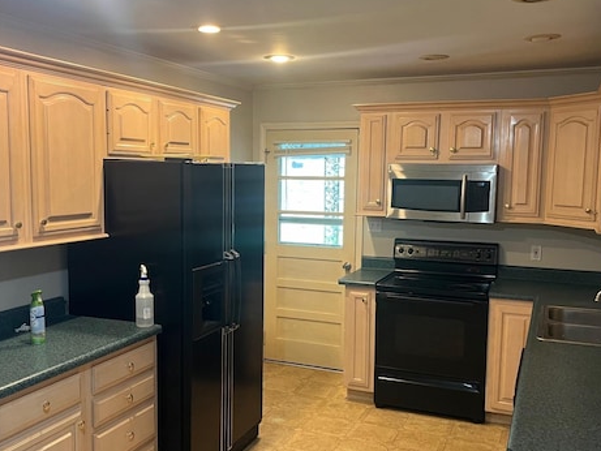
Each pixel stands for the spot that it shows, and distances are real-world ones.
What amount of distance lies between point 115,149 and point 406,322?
7.55 ft

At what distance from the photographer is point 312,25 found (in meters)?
3.11

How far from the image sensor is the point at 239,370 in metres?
3.52

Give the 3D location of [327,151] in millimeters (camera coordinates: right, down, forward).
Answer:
(231, -625, 5210)

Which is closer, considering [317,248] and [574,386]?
[574,386]

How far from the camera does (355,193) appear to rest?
16.8 feet

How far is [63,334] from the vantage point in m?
2.87

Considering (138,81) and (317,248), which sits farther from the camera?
(317,248)

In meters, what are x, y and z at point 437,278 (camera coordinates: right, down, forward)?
(1.03, 0.40, 4.62)

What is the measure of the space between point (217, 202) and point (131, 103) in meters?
0.68

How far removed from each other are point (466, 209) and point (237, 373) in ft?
6.46

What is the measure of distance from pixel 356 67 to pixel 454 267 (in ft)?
5.43

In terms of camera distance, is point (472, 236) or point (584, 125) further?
point (472, 236)

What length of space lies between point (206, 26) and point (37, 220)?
4.25 ft

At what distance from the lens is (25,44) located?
3.05m

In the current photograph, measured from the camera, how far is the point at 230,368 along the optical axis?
11.2 ft

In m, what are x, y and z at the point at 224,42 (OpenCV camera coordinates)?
(-0.43, -1.05, 3.51)

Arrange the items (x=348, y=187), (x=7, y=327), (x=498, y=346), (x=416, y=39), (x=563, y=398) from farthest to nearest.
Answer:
(x=348, y=187), (x=498, y=346), (x=416, y=39), (x=7, y=327), (x=563, y=398)

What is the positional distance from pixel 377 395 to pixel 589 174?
6.76ft

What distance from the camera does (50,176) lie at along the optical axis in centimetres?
269

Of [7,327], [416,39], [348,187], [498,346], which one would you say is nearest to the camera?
[7,327]

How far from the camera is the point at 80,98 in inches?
111

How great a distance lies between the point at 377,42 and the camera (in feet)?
11.5
